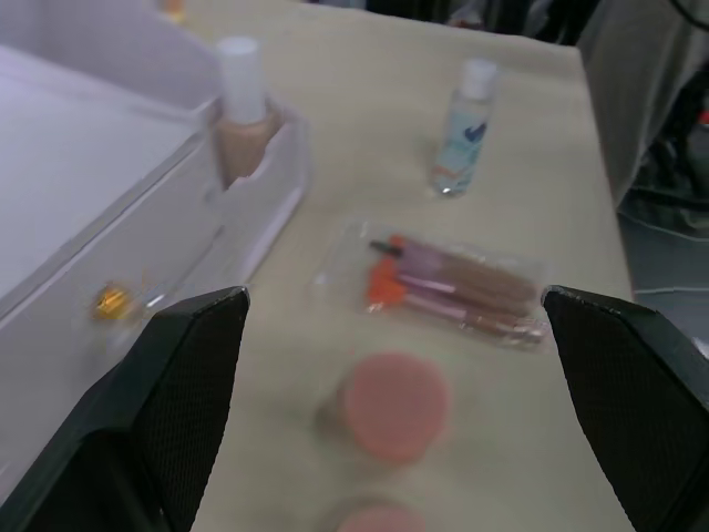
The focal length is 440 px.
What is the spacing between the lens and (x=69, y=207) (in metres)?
0.149

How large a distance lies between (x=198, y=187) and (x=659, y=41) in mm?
1004

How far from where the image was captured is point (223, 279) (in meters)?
0.231

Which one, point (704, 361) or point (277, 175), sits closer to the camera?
point (704, 361)

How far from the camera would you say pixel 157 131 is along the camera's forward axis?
0.602 feet

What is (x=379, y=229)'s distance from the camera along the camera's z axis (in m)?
0.333

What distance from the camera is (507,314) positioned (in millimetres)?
277

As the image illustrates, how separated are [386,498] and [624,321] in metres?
0.161

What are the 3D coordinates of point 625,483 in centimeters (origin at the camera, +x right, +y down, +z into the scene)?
(4.5, 3.6, 7.0)

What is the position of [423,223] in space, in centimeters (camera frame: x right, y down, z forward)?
(5.5, -3.2, 34.1)

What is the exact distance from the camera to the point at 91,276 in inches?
5.45

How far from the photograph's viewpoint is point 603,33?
3.036ft

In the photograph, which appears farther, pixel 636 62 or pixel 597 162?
pixel 636 62

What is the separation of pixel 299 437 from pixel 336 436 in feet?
0.060

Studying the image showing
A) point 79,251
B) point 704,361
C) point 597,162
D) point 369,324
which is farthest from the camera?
point 597,162

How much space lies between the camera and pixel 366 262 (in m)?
0.307

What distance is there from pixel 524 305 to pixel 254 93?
21.7 centimetres

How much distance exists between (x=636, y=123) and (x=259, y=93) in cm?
94.1

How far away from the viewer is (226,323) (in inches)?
3.39

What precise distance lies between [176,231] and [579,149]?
1.377ft

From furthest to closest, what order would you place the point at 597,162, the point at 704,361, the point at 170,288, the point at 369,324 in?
the point at 597,162 > the point at 369,324 > the point at 170,288 > the point at 704,361

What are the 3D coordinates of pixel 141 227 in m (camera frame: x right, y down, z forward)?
(-0.076, -0.013, 0.156)

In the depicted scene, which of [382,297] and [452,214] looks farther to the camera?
[452,214]
